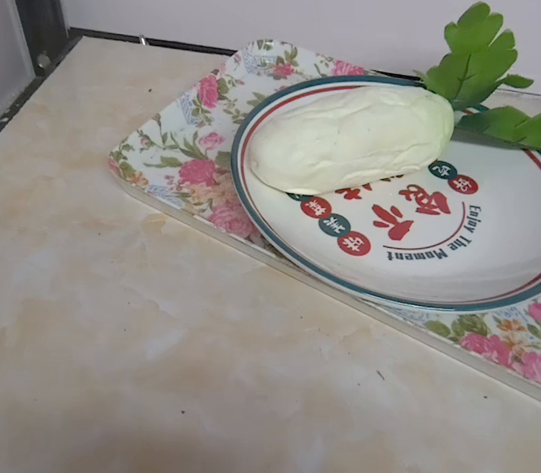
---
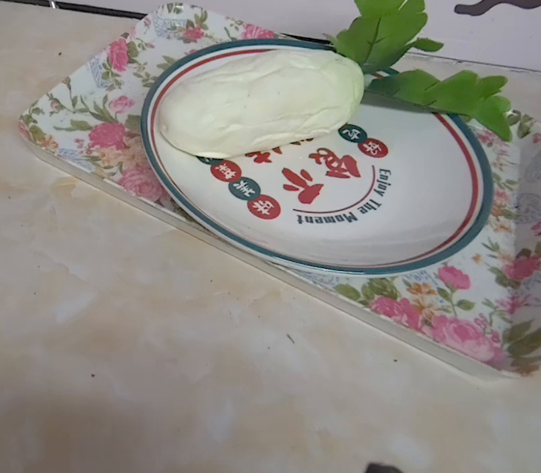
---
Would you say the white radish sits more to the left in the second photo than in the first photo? yes
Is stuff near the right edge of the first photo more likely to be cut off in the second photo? no
